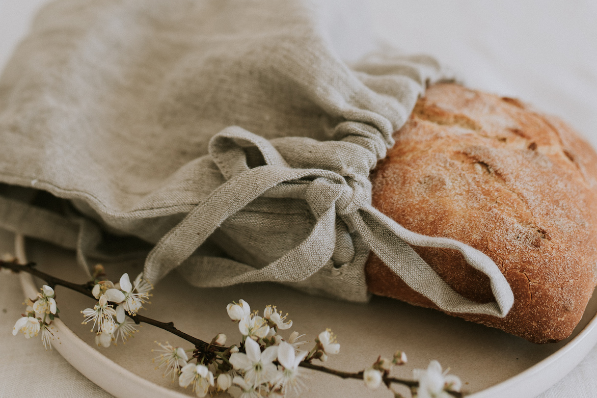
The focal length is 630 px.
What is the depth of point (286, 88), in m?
0.340
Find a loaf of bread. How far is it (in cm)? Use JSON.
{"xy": [496, 206], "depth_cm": 29.0}
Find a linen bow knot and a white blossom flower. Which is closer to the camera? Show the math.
Linen bow knot: pixel (327, 236), depth ≈ 28.0 cm
White blossom flower: pixel (433, 386), depth ≈ 22.2 cm
Compare the depths: 22.2 < 28.0
Closer to the camera: white blossom flower
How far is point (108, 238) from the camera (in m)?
0.372
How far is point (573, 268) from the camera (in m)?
0.280
